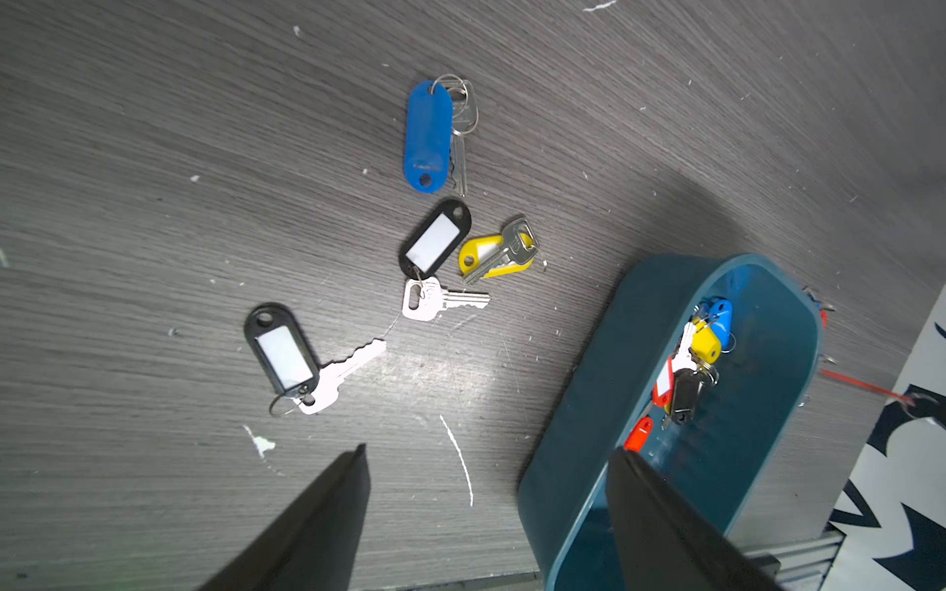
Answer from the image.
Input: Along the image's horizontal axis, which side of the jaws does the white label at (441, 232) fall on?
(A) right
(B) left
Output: (B) left
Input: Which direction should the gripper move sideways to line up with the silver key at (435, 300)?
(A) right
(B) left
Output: (B) left
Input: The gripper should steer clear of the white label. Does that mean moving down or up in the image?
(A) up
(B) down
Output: (B) down
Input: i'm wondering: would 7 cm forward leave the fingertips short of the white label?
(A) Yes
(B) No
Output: (A) Yes
